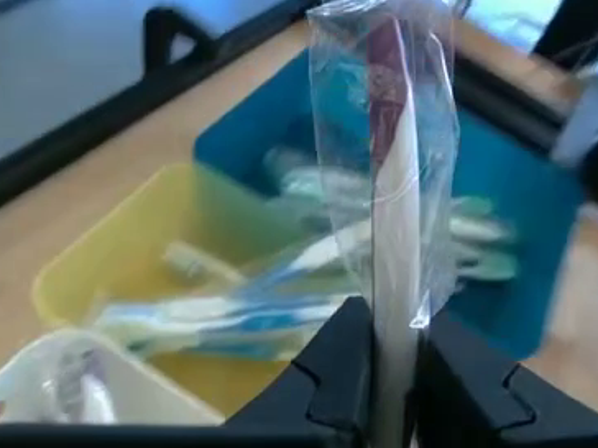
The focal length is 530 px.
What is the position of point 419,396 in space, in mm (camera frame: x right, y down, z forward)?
(19, 28, 84)

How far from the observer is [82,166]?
1.312ft

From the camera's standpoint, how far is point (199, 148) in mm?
352

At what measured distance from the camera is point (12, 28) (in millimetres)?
1709

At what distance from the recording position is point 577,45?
80.6 cm

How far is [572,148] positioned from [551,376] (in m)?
0.24

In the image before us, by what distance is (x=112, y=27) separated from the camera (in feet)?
5.96

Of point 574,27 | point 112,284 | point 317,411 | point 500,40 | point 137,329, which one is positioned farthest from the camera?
point 574,27

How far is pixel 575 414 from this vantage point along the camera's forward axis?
0.194ft

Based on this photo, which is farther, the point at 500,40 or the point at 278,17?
the point at 500,40

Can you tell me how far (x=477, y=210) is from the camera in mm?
426

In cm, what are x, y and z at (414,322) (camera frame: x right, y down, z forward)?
(1.9, 1.6, 8.7)

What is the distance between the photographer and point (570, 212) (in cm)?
39.8

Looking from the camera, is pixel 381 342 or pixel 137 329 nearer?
pixel 381 342

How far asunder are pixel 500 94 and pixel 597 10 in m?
0.36

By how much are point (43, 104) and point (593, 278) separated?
60.20 inches

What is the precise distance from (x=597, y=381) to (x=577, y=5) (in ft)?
2.11
